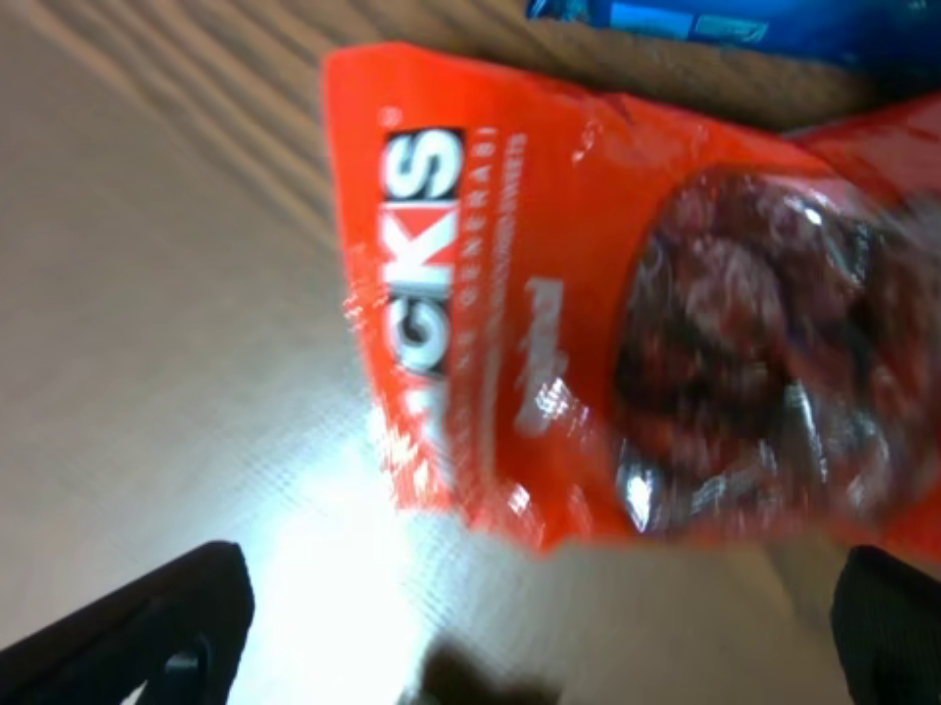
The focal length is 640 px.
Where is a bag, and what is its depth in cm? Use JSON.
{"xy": [673, 296], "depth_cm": 12.1}
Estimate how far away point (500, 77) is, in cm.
13.5
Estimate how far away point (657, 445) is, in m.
0.123
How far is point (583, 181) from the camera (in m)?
0.125
